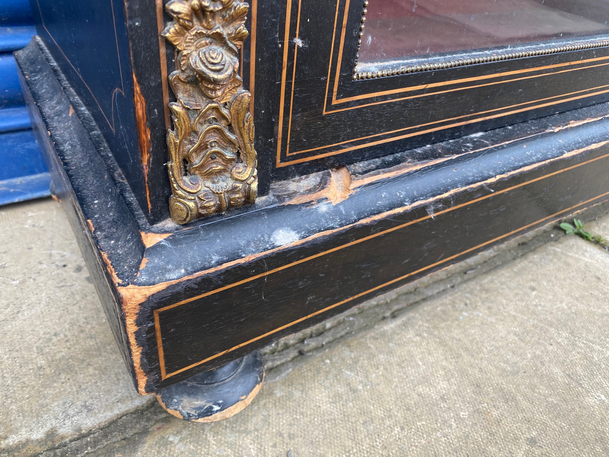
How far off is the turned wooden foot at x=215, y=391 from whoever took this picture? Approximately 18.3 inches
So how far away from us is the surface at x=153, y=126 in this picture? Approximately 13.4 inches
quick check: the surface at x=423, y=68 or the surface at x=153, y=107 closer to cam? The surface at x=153, y=107
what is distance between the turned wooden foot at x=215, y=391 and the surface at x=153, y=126 Approximately 8.7 inches
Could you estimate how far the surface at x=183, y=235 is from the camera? Approximately 14.8 inches
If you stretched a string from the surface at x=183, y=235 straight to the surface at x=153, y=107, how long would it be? Approximately 3.2 inches
